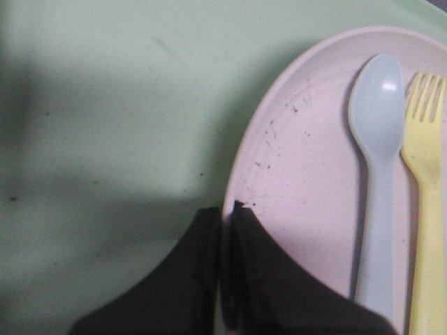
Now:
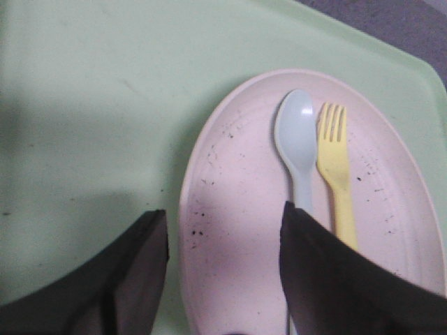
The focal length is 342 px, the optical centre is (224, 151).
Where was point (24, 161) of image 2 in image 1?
[37, 134]
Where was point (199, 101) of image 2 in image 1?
[248, 67]
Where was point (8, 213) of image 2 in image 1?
[15, 197]
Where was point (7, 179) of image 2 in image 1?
[15, 155]
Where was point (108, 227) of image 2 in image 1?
[138, 217]
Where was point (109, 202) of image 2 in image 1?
[139, 186]
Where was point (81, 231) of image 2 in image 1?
[105, 221]
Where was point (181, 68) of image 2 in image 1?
[226, 26]
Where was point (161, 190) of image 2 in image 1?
[202, 174]
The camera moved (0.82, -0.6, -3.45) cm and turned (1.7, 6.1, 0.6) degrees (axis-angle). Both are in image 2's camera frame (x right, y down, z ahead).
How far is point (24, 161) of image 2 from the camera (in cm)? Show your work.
Same point in image 1: (37, 134)
Lens distortion: small
Corrected for the turn = (37, 134) rotated by (-1.7, -6.1, -0.6) degrees = (-13, 146)
Disparity in x = -13 - 24 = -37 px
Pixels from centre = -13 - 224 = -237 px
Depth = (focal length * move right - pixels from centre * move ahead) / disparity = (342 * 0.82 - (-237) * (-3.45)) / (-37) = (280.44 - 817.65) / (-37) = -537.21 / (-37) = 14.5 cm
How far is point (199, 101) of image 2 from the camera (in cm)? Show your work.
Same point in image 1: (248, 67)
Lens distortion: small
Corrected for the turn = (248, 67) rotated by (-1.7, -6.1, -0.6) degrees = (211, 78)
Disparity in y = 78 - 101 = -23 px
Pixels from centre = 78 - 151 = -73 px
Depth = (focal length * move down - pixels from centre * move ahead) / disparity = (342 * (-0.6) - (-73) * (-3.45)) / (-23) = (-205.2 - 251.85) / (-23) = -457.05 / (-23) = 19.9 cm
